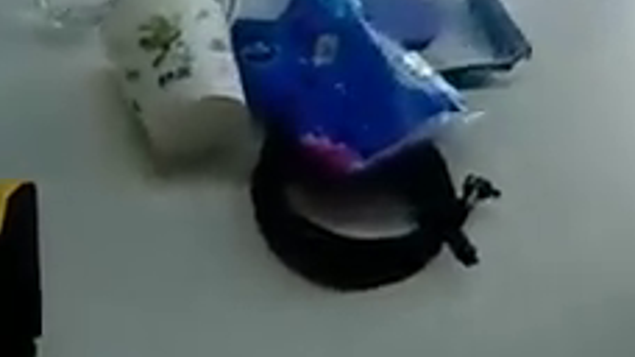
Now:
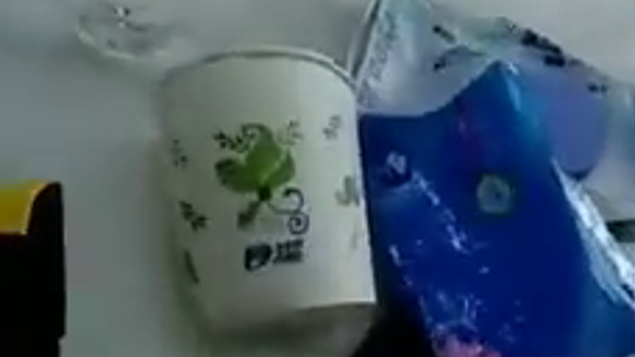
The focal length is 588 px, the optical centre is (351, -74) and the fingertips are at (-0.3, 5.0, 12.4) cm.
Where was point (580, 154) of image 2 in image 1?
[412, 30]
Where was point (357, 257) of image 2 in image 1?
[228, 76]
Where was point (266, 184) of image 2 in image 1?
[166, 43]
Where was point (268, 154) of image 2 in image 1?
[166, 29]
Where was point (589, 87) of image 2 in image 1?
out of view
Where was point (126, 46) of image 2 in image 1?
[86, 22]
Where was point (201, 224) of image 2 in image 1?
[136, 76]
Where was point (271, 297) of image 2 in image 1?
[178, 98]
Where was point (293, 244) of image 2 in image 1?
[185, 68]
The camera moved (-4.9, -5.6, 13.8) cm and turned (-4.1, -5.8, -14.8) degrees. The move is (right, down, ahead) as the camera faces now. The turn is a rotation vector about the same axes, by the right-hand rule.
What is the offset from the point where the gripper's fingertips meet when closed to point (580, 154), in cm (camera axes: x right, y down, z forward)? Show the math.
In image 1: (412, 30)
Lens distortion: too large to triangulate
Estimated depth ≈ 27.1 cm
Right of the camera ≈ 11.8 cm
Down from the camera ≈ 11.8 cm
Offset = (right, down, depth) − fingertips = (11.8, 11.8, 27.1) − (-0.3, 5.0, 12.4) = (12.1, 6.8, 14.7) cm
Would the fingertips close on that exact spot? no
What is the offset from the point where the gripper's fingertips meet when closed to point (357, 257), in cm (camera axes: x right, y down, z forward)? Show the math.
In image 1: (228, 76)
Lens distortion: too large to triangulate
Estimated depth ≈ 15.1 cm
Right of the camera ≈ 0.2 cm
Down from the camera ≈ 9.6 cm
Offset = (right, down, depth) − fingertips = (0.2, 9.6, 15.1) − (-0.3, 5.0, 12.4) = (0.5, 4.6, 2.7) cm
Would the fingertips close on that exact spot? no
